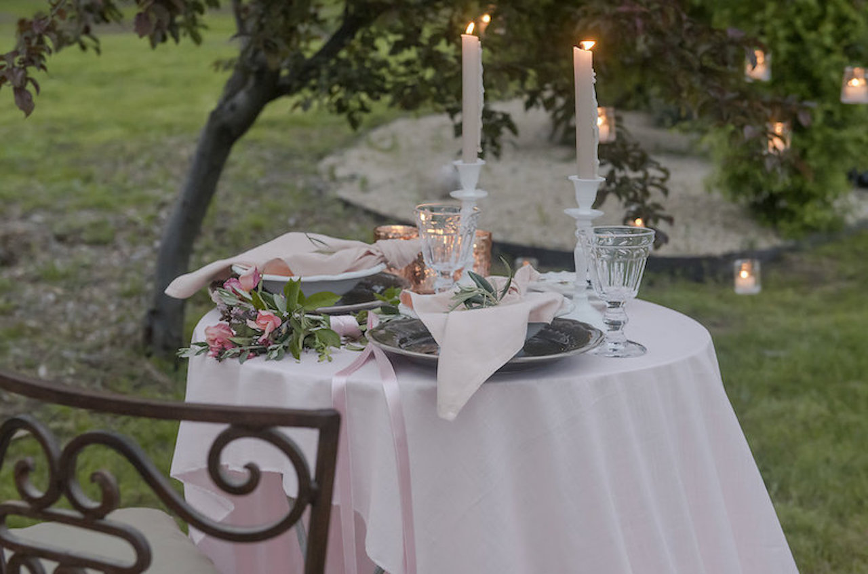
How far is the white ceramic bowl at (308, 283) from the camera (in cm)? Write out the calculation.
Edges: (232, 270), (385, 269)
True span ≈ 30.4 cm
Span in the image = √((385 − 232)² + (270 − 269)²) = 153 px
Focal length ≈ 1050 px
Distance from the camera = focal length × true span ÷ span in the image = 1050 × 30.4 ÷ 153 = 208.6 cm
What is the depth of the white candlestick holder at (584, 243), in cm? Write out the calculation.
Edges: (584, 178), (585, 322)
True span ≈ 27.7 cm
Span in the image = √((585 − 584)² + (322 − 178)²) = 144 px
Distance from the camera = focal length × true span ÷ span in the image = 1050 × 27.7 ÷ 144 = 202.0 cm
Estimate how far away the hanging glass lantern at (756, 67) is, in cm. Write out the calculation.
Edges: (758, 48), (758, 81)
True span ≈ 16.2 cm
Span in the image = 81 − 48 = 33 px
Distance from the camera = focal length × true span ÷ span in the image = 1050 × 16.2 ÷ 33 = 515.5 cm
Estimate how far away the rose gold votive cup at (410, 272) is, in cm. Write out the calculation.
Edges: (398, 224), (414, 291)
True span ≈ 15.1 cm
Span in the image = √((414 − 398)² + (291 − 224)²) = 69 px
Distance from the camera = focal length × true span ÷ span in the image = 1050 × 15.1 ÷ 69 = 229.8 cm
